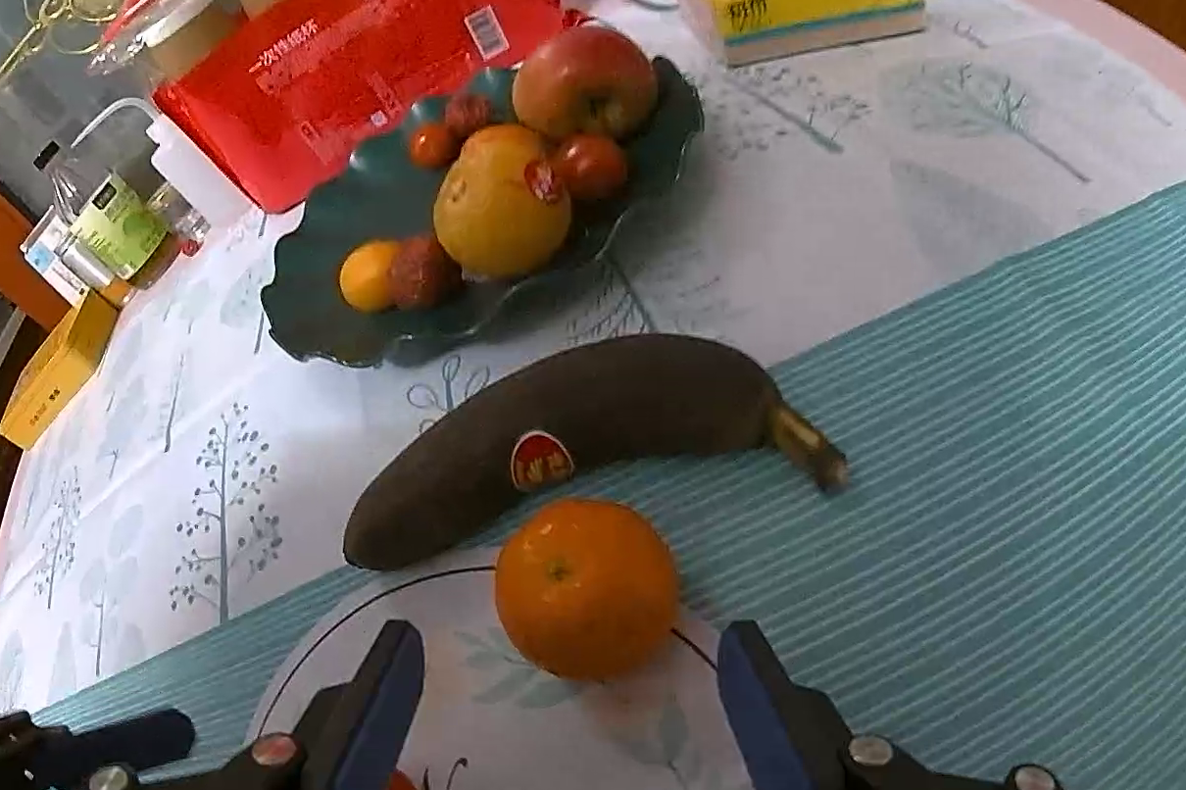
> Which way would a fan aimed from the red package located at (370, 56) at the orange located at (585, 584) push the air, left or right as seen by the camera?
right
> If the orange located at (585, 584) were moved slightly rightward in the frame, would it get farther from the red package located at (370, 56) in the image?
yes
